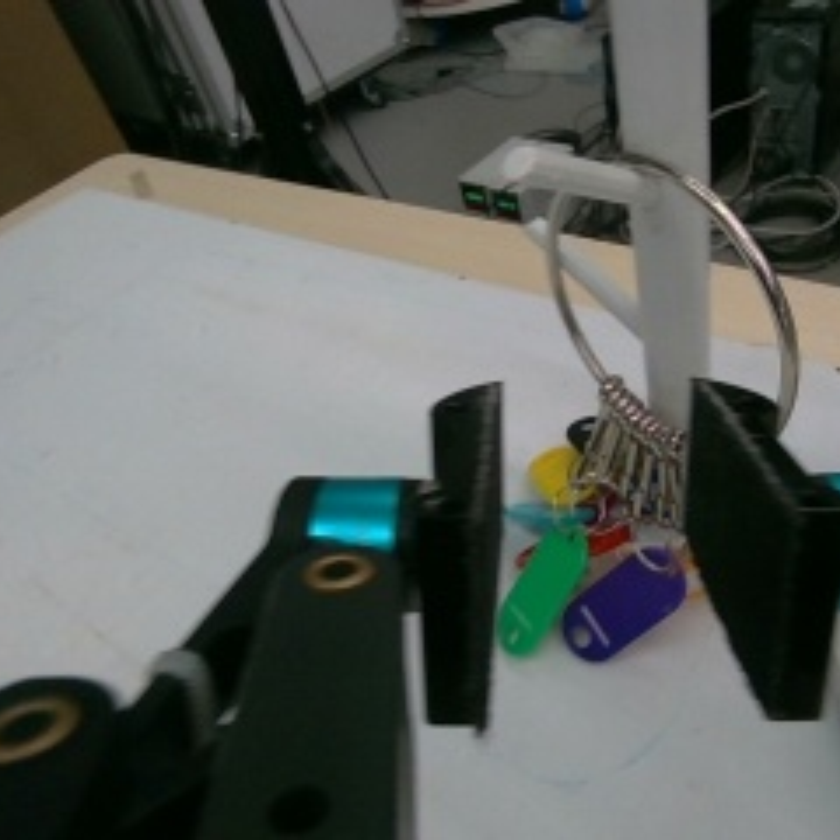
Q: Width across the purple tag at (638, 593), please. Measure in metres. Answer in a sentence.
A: For the purple tag at (638, 593), the width is 0.020 metres.
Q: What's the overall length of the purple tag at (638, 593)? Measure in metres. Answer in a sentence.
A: The real-world length of the purple tag at (638, 593) comes to approximately 0.044 metres.
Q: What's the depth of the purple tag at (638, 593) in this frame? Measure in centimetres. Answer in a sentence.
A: The purple tag at (638, 593) appears at a camera distance of 23.9 centimetres.
